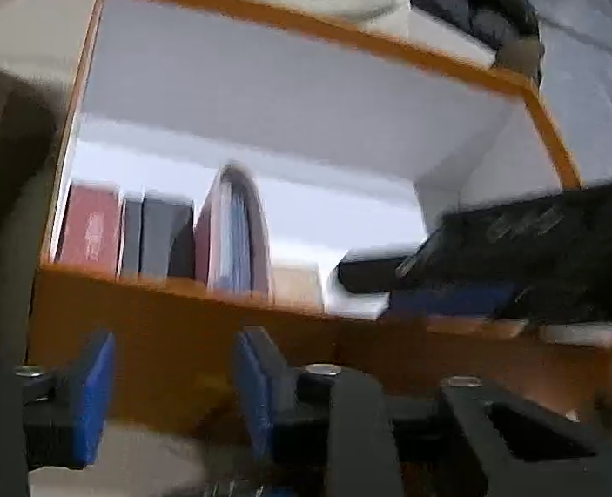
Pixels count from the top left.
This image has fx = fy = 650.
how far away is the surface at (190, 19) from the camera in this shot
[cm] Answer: Depth: 36.2 centimetres.
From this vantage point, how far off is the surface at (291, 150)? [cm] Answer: Roughly 45.5 centimetres.
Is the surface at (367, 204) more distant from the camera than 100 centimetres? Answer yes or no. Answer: No
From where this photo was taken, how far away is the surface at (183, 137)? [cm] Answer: That's 43.2 centimetres.
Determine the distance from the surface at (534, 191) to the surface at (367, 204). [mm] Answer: Close to 120 millimetres.
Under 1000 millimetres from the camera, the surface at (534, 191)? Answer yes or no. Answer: Yes
